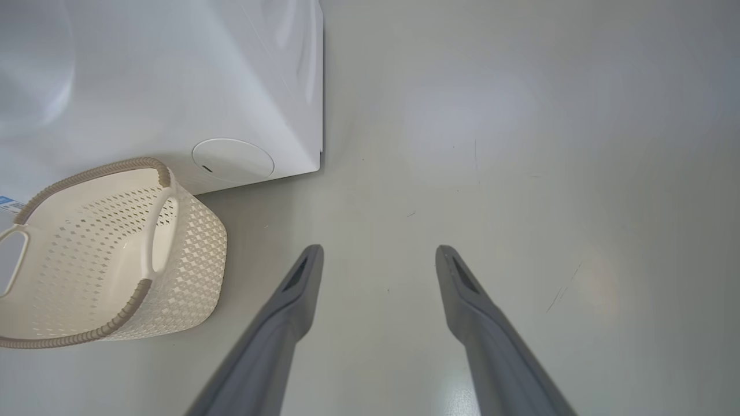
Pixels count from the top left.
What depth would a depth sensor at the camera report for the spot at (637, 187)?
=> Roughly 0.301m
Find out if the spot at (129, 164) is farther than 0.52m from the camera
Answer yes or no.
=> No
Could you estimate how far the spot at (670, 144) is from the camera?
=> Roughly 0.311m
